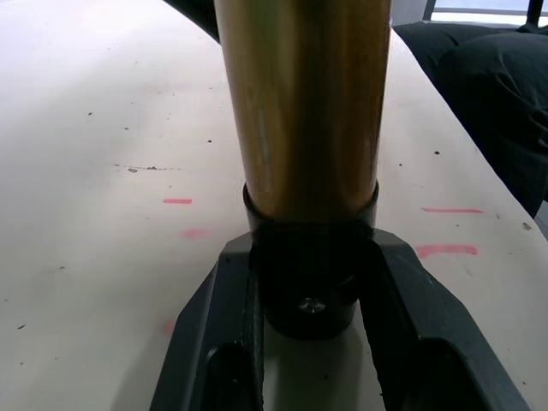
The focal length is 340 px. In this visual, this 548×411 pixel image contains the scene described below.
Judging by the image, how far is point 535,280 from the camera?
100 millimetres

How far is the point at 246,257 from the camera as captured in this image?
73mm

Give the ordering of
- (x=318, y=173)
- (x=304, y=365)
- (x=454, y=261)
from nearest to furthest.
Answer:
1. (x=318, y=173)
2. (x=304, y=365)
3. (x=454, y=261)

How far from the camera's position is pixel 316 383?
0.267 feet

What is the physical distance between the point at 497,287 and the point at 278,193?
7.7cm

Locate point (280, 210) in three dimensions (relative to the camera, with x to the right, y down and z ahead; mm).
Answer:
(1, 1, 66)

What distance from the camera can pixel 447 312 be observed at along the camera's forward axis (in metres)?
0.061

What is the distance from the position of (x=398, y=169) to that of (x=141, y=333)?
112 mm

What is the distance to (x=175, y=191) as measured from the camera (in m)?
0.129

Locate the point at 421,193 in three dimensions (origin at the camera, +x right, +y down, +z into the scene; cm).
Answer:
(5.6, -0.4, 12.9)

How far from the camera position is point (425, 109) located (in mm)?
181

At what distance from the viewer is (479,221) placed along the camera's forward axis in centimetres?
11.8

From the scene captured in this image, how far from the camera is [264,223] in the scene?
0.229ft

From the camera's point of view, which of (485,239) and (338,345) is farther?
(485,239)

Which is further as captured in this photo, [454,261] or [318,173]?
[454,261]

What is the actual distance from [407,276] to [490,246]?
62 mm

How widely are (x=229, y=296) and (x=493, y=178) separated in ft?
0.413

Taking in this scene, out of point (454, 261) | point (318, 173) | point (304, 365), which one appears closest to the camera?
point (318, 173)

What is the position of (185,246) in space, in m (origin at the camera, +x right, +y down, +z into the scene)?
(-0.030, 0.013, 0.109)

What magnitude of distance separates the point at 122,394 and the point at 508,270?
0.113 m

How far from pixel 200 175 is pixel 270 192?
0.077 metres

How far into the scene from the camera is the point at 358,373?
82mm

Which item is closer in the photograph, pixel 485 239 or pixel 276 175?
pixel 276 175
